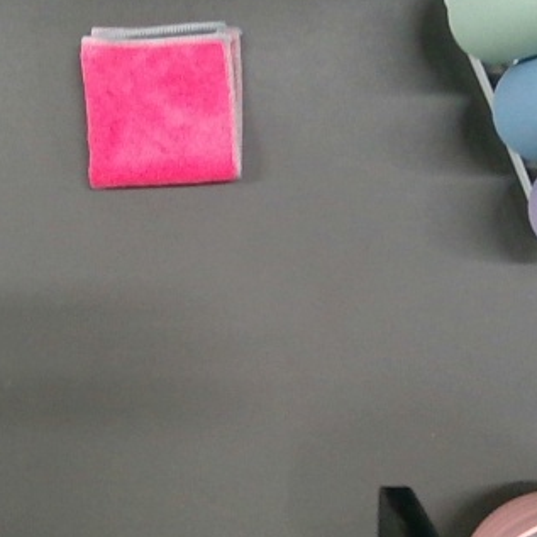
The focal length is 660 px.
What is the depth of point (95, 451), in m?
0.595
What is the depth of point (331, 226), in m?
0.545
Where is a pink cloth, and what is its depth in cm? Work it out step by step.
Pixel: (161, 85)
Edge pixels: (160, 30), (167, 184)
Apparent span = √((167 - 160)² + (184 - 30)²) = 154 px
True span ≈ 11.8 cm
Depth = focal length · true span / apparent span = 660 · 11.8 / 154 = 50.6 cm
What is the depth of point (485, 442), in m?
0.588
